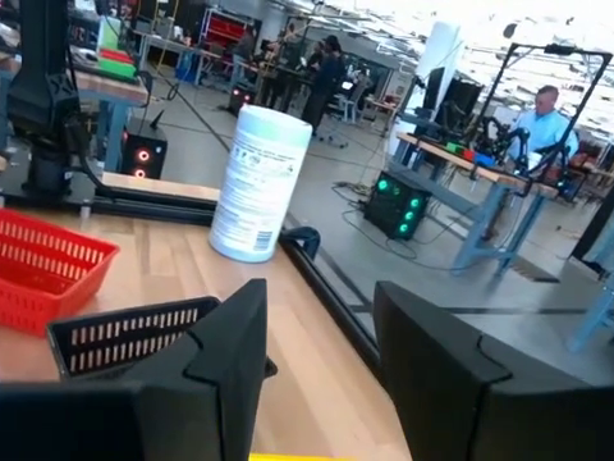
If I want the fingers aimed exactly at the black basket located at (101, 341), how do I shift them without going forward?
a) left 0.167 meters, down 0.157 meters
b) left 0.167 meters, up 0.157 meters
c) right 0.167 meters, up 0.157 meters
d) right 0.167 meters, down 0.157 meters
a) left 0.167 meters, down 0.157 meters

Checking: how far is the black basket located at (101, 341) from my camera right now?
a) 0.720 meters
b) 0.350 meters
c) 0.244 meters
d) 0.502 meters
b) 0.350 meters

